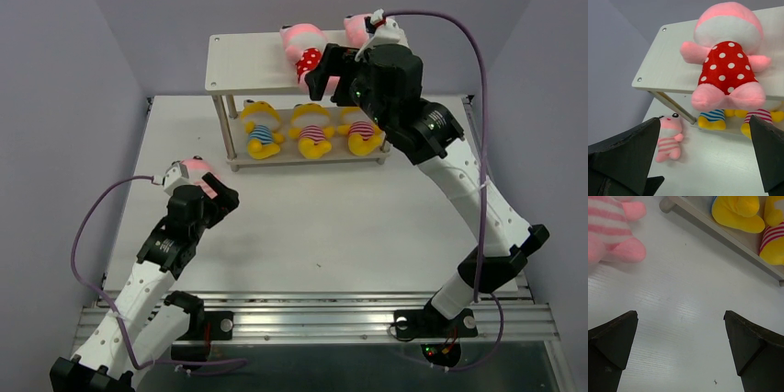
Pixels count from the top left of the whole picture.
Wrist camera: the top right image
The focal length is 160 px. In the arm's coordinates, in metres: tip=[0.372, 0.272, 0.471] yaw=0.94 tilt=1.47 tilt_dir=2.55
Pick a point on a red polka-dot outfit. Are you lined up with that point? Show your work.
Red polka-dot outfit: at (727, 69)
Spot straight below the gripper: (732, 148)
Gap right in the picture ≈ 0.021 m, ignoring height (the point only appears left of the landing spot because of the viewpoint)
Gap up in the picture ≈ 0.076 m
Picture right, in the arm's axes = (cos(yaw), sin(yaw)) = (cos(0.94), sin(0.94)) = (0.590, 0.808)
Picture up, in the arm's axes = (-sin(yaw), cos(yaw)) = (-0.808, 0.590)
Move = gap right × picture right + gap up × picture up = 0.021 × (0.590, 0.808) + 0.076 × (-0.808, 0.590) = (-0.049, 0.062) m
New position = tip + move = (0.372, 0.272) + (-0.049, 0.062) = (0.323, 0.334) m
Distance to move = √((-0.049)² + 0.062²) = 0.079 m
Lined up (within 0.02 m)? 0.079 ≥ 0.02, so no
